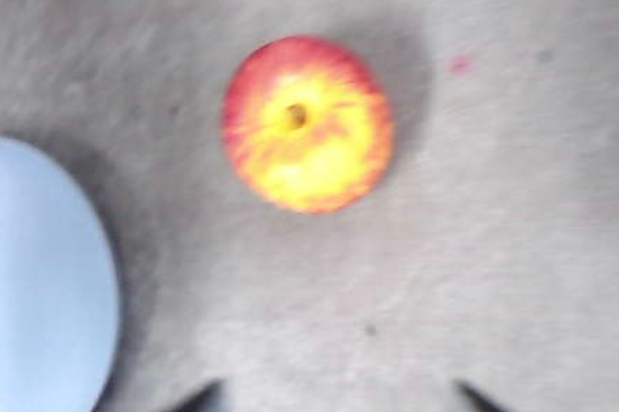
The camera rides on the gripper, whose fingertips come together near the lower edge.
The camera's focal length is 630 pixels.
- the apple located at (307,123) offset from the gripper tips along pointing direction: 149 mm
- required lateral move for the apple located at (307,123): left
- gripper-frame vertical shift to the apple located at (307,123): up by 36 mm
